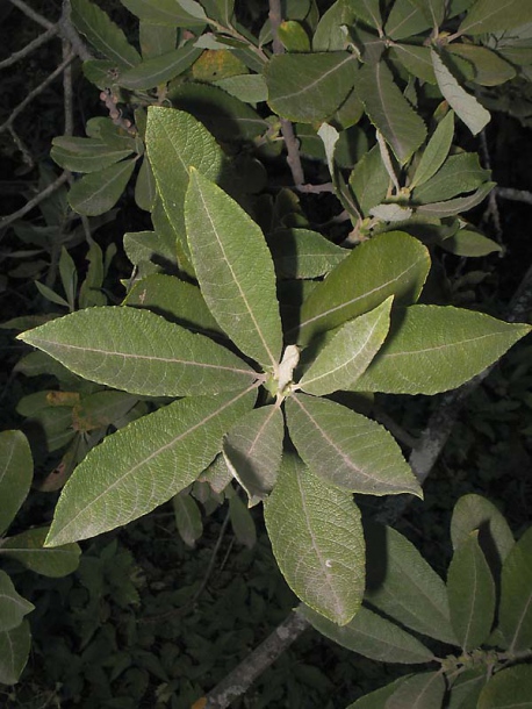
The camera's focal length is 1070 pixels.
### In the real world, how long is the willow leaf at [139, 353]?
87 mm

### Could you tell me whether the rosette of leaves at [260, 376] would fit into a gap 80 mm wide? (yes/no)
no

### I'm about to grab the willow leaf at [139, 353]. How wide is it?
30 mm

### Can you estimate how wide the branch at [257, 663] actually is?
12 mm

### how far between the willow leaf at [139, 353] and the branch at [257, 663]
267 mm

